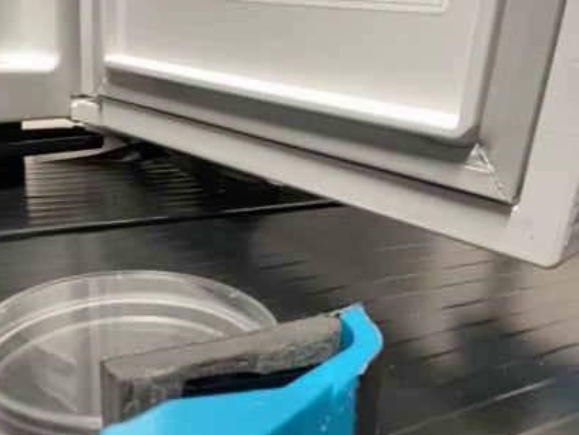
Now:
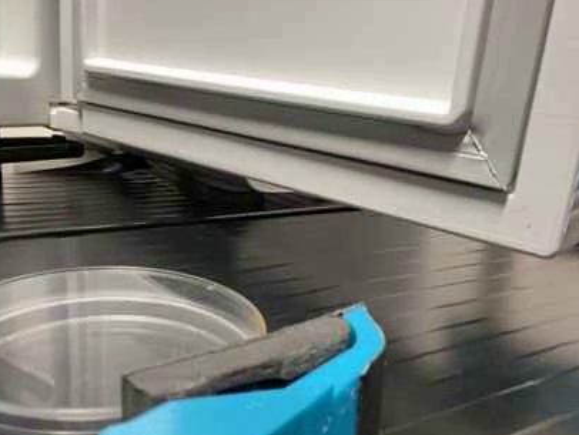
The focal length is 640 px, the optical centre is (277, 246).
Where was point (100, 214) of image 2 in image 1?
[120, 209]
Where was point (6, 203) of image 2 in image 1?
[30, 196]
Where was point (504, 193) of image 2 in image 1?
[509, 205]
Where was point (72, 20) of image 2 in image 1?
[91, 16]
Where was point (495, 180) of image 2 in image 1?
[501, 193]
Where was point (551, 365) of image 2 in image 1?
[557, 366]
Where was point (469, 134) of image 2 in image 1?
[477, 148]
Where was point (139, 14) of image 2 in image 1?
[157, 14]
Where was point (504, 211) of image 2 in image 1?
[508, 223]
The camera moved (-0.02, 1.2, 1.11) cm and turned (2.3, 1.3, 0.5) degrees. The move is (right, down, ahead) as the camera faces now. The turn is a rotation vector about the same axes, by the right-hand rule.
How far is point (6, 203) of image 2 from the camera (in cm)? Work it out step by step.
In image 1: (30, 196)
Lens distortion: small
Without the rotation = (30, 196) rotated by (-2.3, -1.3, -0.5) degrees = (13, 224)
Shift in y = 224 − 203 = 21 px
Pixels from centre = 224 − 246 = -22 px
Depth = (focal length × move down − pixels from centre × move ahead) / shift = (640 × 1.2 − (-22) × 1.11) / 21 = (768 − (-24.42)) / 21 = 792.42 / 21 = 37.7 cm
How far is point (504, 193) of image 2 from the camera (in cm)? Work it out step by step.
In image 1: (509, 205)
Lens distortion: small
Without the rotation = (509, 205) rotated by (-2.3, -1.3, -0.5) degrees = (492, 229)
Shift in y = 229 − 193 = 36 px
Pixels from centre = 229 − 246 = -17 px
Depth = (focal length × move down − pixels from centre × move ahead) / shift = (640 × 1.2 − (-17) × 1.11) / 36 = (768 − (-18.87)) / 36 = 786.87 / 36 = 21.9 cm
